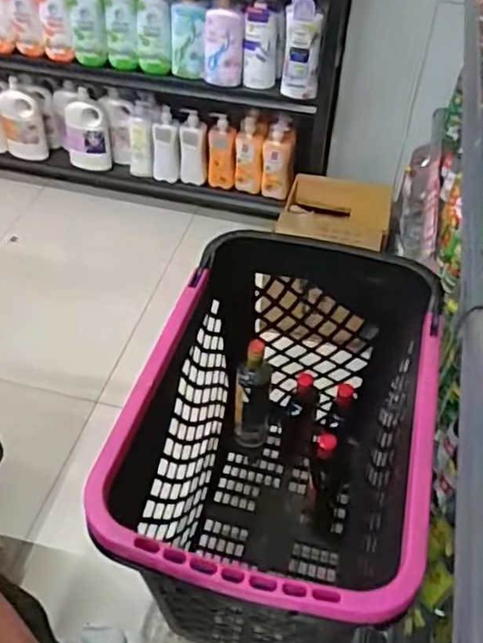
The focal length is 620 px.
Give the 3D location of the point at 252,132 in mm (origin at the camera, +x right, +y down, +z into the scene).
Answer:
(34, -573, 1865)

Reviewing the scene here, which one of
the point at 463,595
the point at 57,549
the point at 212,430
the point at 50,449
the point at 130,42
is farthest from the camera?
the point at 130,42

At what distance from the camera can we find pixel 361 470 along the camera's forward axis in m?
1.164

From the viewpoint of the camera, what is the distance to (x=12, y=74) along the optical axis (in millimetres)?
1870

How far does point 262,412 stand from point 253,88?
3.163 feet

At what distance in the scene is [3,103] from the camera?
1949 millimetres

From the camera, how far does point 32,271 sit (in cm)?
230.6

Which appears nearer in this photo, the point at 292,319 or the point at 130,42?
the point at 292,319

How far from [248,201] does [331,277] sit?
1023 mm

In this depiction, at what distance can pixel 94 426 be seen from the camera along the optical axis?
1.546m

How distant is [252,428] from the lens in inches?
47.82

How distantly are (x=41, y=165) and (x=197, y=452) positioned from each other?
4.670 ft

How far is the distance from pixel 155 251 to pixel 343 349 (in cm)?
122.0

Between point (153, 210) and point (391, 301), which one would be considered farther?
point (153, 210)

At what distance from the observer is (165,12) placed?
1.654m

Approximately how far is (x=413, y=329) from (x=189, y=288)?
388 mm

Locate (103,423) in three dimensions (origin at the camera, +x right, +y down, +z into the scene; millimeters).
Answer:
(-347, 256, 1559)

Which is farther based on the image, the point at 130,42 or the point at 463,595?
the point at 130,42

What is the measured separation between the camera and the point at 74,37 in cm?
170.5

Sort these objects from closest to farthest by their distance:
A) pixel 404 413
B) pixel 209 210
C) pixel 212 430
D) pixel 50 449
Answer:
pixel 404 413 < pixel 212 430 < pixel 50 449 < pixel 209 210

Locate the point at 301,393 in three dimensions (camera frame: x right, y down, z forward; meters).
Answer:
(0.113, 0.135, 1.162)

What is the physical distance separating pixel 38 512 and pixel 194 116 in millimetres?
1214

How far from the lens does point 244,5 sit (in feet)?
5.230
